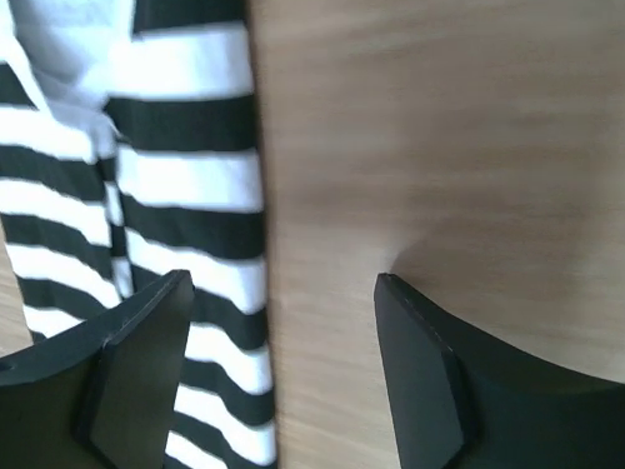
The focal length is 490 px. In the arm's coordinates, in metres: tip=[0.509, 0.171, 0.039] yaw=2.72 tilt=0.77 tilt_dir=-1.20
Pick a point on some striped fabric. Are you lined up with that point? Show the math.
Striped fabric: pixel (96, 40)
Spot straight below the gripper: (313, 258)
Offset right in the image ≈ -0.093 m
Offset up in the image ≈ 0.068 m
Image right, in the arm's axes = (cos(yaw), sin(yaw)) = (cos(2.72), sin(2.72)) = (-0.912, 0.409)
Image up, in the arm's axes = (-sin(yaw), cos(yaw)) = (-0.409, -0.912)
Move = offset right · image right + offset up · image up = -0.093 · (-0.912, 0.409) + 0.068 · (-0.409, -0.912) = (0.057, -0.100) m
Goal = tip + move = (0.509, 0.171) + (0.057, -0.100) = (0.566, 0.071) m
Distance to move = √(0.057² + (-0.100)²) = 0.115 m
Lined up (within 0.02 m)? 0.115 ≥ 0.02, so no
